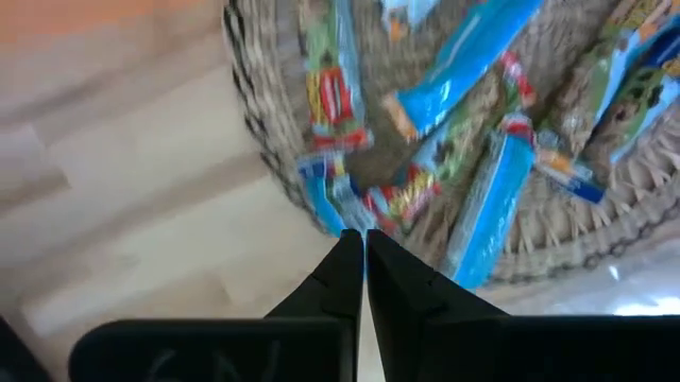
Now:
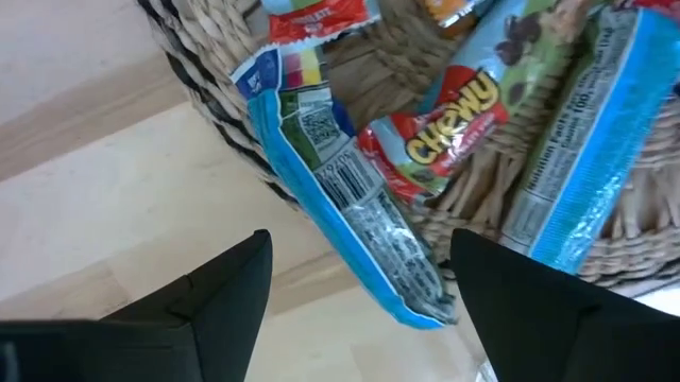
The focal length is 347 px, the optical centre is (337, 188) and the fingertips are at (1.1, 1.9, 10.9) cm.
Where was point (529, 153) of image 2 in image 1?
[461, 203]
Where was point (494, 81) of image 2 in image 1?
[431, 171]
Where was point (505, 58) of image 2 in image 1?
[436, 160]
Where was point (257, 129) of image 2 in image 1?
[312, 197]
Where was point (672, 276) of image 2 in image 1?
[555, 276]
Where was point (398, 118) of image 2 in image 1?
[383, 187]
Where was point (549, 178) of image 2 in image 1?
[469, 219]
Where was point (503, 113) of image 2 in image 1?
[438, 186]
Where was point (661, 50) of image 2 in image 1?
[519, 154]
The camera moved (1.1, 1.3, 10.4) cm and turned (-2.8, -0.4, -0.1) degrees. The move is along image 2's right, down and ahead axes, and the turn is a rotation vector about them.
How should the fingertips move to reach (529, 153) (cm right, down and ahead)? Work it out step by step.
In image 1: (461, 203)
Lens distortion: small
Without the rotation = (461, 203) rotated by (2.8, 0.4, 0.1) degrees = (464, 186)
Shift in x = 464 - 529 = -65 px
Pixels from centre = 464 - 337 = 127 px
Depth = (focal length * move right - pixels from centre * move ahead) / shift = (347 * 1.1 - 127 * 10.4) / (-65) = (381.7 - 1320.8) / (-65) = -939.1 / (-65) = 14.4 cm
Right of the camera = (x - centre x) * depth / focal length = (529 - 337) * 14.4 / 347 = 8.0 cm
Down from the camera = (y - centre y) * depth / focal length = (153 - 188) * 14.4 / 347 = -1.5 cm
From the fingertips = (right, down, depth) - fingertips = (8.0, -1.5, 14.4) - (1.1, 1.9, 10.9) = (6.9, -3.4, 3.5) cm
Between the fingers? no
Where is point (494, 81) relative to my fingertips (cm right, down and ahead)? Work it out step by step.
In image 1: (431, 171)
Lens distortion: small
Without the rotation = (431, 171) rotated by (2.8, 0.4, 0.1) degrees = (434, 154)
Shift in y = 154 - 81 = 73 px
Pixels from centre = 154 - 188 = -34 px
Depth = (focal length * move down - pixels from centre * move ahead) / shift = (347 * 1.3 - (-34) * 10.4) / 73 = (451.1 - (-353.6)) / 73 = 804.7 / 73 = 11.0 cm
Right of the camera = (x - centre x) * depth / focal length = (494 - 337) * 11.0 / 347 = 5.0 cm
Down from the camera = (y - centre y) * depth / focal length = (81 - 188) * 11.0 / 347 = -3.4 cm
From the fingertips = (right, down, depth) - fingertips = (5.0, -3.4, 11.0) - (1.1, 1.9, 10.9) = (3.9, -5.3, 0.1) cm
Between the fingers? no
